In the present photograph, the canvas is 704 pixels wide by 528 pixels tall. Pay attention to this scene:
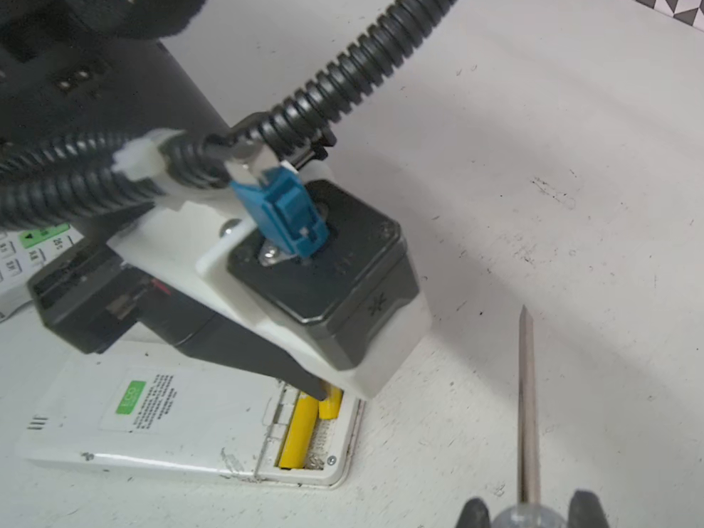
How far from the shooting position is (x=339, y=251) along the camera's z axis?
0.399 ft

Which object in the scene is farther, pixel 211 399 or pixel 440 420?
pixel 211 399

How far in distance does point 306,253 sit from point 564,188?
25.4cm

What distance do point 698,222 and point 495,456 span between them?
8.27 inches

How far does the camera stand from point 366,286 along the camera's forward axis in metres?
0.12

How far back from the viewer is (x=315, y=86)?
93 mm

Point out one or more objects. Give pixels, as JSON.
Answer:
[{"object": "screwdriver", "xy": [526, 400]}]

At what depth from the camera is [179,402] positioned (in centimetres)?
27.6

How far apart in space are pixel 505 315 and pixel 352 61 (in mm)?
206

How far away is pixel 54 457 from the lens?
276mm

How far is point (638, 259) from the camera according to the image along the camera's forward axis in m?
0.27

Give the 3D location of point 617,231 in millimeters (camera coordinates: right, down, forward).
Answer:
(176, -20, 283)

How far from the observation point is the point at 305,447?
0.24 metres

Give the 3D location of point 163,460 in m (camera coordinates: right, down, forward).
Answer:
(-0.080, 0.085, 0.261)

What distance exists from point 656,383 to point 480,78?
0.29 m

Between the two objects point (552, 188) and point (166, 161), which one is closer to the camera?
point (166, 161)

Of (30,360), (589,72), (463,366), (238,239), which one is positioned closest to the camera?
(238,239)

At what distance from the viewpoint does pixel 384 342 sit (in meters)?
0.13
